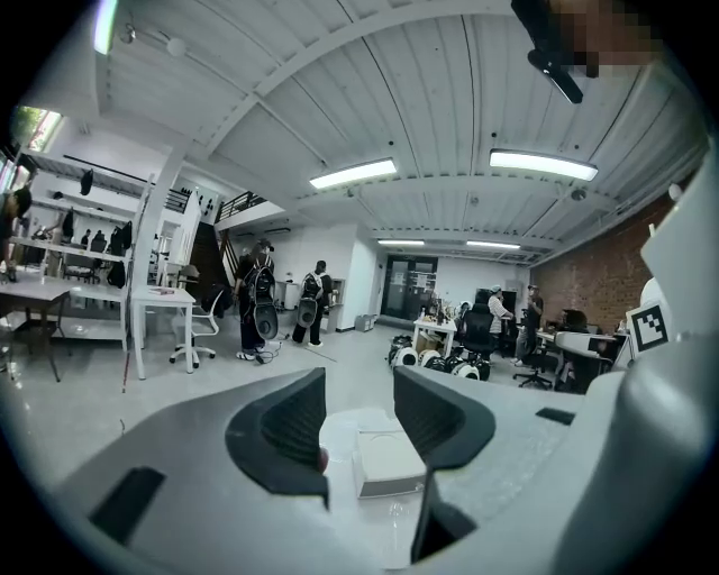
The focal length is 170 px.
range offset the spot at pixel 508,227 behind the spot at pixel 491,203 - 1.8 feet.
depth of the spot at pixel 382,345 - 11.4 feet.
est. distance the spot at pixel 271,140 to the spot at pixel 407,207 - 8.7 feet.
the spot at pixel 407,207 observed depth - 10.6 feet.
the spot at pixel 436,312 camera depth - 10.6 feet.
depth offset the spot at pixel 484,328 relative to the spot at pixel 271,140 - 3.1 feet.
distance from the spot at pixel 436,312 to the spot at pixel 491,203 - 7.5 feet.
